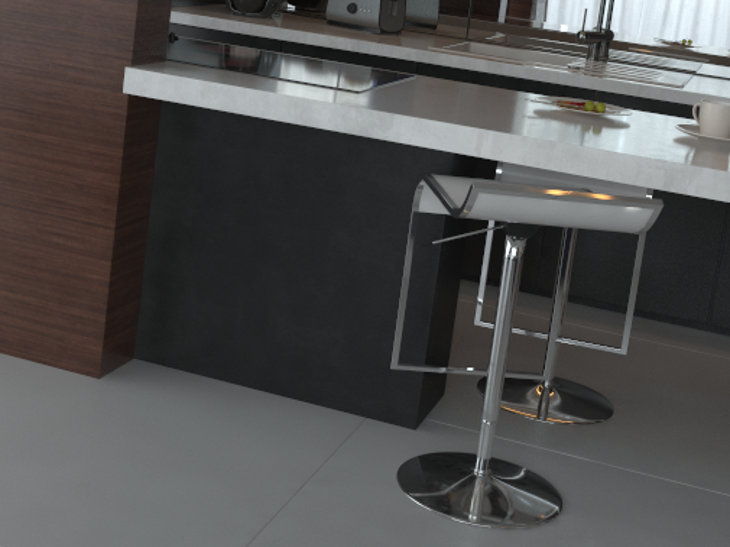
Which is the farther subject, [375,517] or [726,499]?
[726,499]

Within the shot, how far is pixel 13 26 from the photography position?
297cm

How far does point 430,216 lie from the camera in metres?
2.94

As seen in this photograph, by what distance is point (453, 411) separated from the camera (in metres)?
3.22

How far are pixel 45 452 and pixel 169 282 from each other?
636 mm

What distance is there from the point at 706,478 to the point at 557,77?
1525mm

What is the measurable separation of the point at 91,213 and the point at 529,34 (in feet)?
7.58

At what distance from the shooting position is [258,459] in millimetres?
2795

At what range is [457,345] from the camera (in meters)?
3.72

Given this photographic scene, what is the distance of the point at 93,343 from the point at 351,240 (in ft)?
2.20

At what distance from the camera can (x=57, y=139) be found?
300 centimetres

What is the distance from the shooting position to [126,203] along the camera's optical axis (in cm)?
303

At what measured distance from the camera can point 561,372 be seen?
3616mm

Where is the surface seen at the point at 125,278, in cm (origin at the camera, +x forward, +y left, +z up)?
(312, 58, -1)

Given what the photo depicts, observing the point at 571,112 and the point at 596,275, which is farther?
the point at 596,275

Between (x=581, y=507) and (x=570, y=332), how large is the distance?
1.25 metres

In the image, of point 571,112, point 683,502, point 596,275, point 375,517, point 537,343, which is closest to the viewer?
point 375,517

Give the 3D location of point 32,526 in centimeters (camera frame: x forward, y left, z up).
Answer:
(239, 61, -45)

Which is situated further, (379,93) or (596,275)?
(596,275)

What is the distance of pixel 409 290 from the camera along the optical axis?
300 cm

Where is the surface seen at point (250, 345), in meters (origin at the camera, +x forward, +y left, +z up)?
(3.16, 0.28, -0.17)

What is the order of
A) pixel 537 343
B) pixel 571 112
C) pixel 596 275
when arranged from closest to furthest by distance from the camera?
pixel 571 112
pixel 537 343
pixel 596 275

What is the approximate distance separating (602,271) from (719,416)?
0.87 metres
